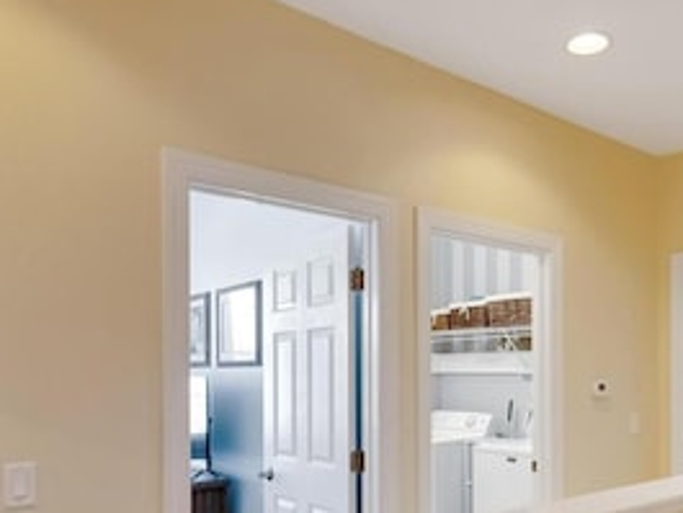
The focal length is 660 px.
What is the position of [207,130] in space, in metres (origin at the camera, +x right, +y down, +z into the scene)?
(-0.41, -0.38, 2.31)

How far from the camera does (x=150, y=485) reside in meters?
2.02

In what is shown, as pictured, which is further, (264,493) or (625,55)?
(264,493)

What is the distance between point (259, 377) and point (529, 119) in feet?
6.81

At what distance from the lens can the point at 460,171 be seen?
2.93 metres

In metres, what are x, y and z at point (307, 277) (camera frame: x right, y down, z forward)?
(-0.13, 0.12, 3.18)

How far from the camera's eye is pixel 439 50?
2771 mm

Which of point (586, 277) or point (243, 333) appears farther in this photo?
point (243, 333)

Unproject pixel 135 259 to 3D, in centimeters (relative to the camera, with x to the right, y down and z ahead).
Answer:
(-60, 3, 211)

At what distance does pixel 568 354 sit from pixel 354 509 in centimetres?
134

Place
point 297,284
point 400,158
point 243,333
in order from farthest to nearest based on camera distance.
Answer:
point 243,333, point 297,284, point 400,158

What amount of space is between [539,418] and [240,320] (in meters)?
1.99

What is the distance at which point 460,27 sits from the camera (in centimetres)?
259

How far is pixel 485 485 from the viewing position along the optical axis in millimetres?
3831

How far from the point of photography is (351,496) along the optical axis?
8.72 feet

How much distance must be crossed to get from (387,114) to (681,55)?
47.7 inches

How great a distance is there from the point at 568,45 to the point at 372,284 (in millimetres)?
1215

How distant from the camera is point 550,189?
3269 mm

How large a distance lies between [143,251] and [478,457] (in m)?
2.64

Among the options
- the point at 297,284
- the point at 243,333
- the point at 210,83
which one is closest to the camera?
the point at 210,83

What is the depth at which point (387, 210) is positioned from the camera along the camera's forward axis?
105 inches

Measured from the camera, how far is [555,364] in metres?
3.13

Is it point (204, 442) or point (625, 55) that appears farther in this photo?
point (204, 442)
